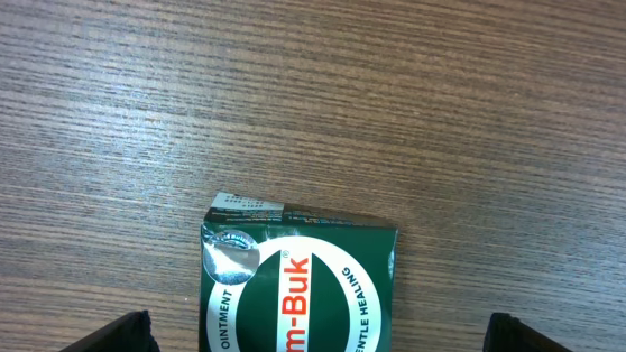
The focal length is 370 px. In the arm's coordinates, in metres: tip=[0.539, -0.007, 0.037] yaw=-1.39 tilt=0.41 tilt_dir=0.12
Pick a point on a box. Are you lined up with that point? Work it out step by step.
Box: at (298, 275)
Where the gripper would land: (315, 306)
Gap right in the image ≈ -0.005 m
Gap up in the image ≈ 0.010 m
Image right, in the arm's axes = (cos(yaw), sin(yaw)) = (cos(-1.39), sin(-1.39)) = (0.180, -0.984)
Image up, in the arm's axes = (-sin(yaw), cos(yaw)) = (0.984, 0.180)
Move = gap right × image right + gap up × image up = -0.005 × (0.180, -0.984) + 0.010 × (0.984, 0.180) = (0.009, 0.007) m
Goal = tip + move = (0.539, -0.007) + (0.009, 0.007) = (0.548, 0.000) m
Distance to move = √(0.009² + 0.007²) = 0.011 m
Lined up (within 0.02 m)? 0.011 < 0.02, so yes
